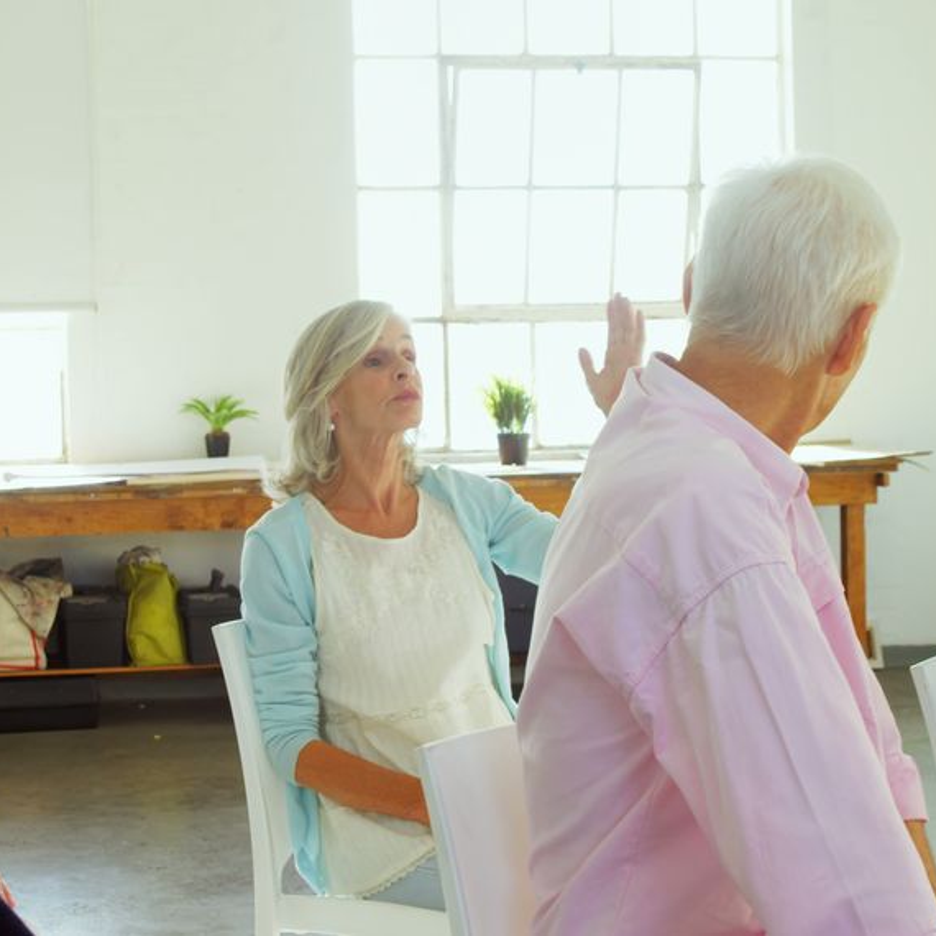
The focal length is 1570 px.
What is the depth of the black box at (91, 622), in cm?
571.5
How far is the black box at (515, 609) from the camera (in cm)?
586.7
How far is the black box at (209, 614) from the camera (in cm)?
578.9
